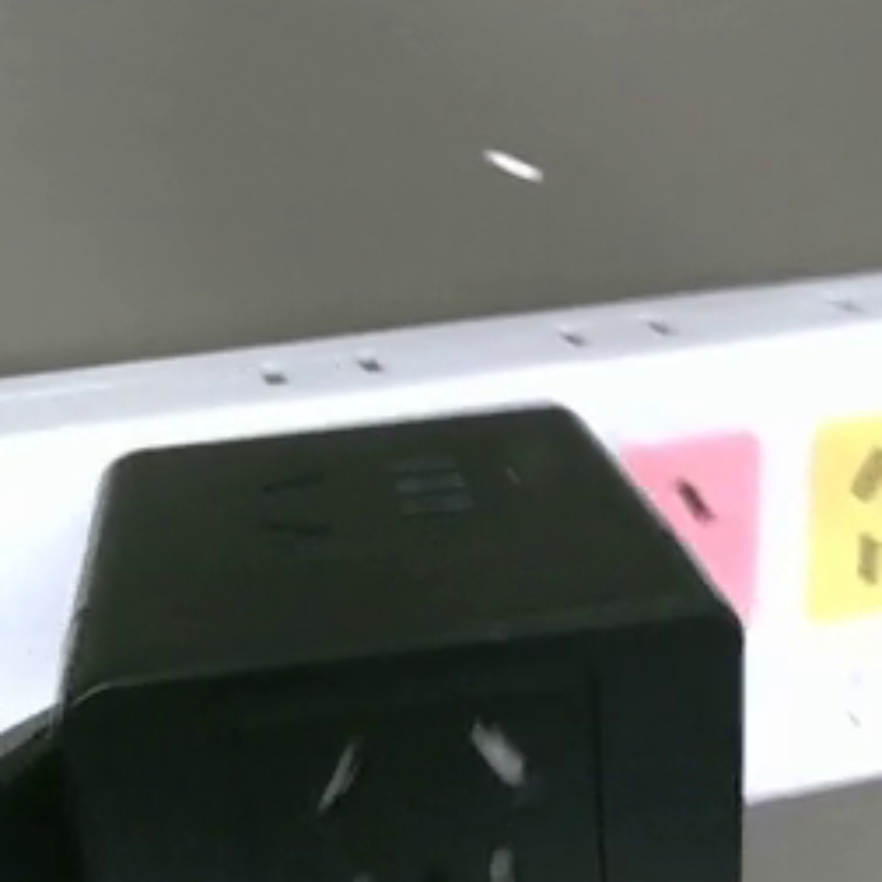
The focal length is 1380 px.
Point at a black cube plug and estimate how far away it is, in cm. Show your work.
Position in the image: (407, 789)
Endpoints: (82, 849), (739, 708)
Apparent size = sqrt((739 - 82)**2 + (849 - 708)**2) = 672 px
Real size ~ 6.5 cm
Depth = focal length * real size / apparent size = 1380 * 6.5 / 672 = 13.3 cm
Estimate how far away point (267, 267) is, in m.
0.199
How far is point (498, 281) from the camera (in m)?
0.209
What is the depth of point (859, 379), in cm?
19.9
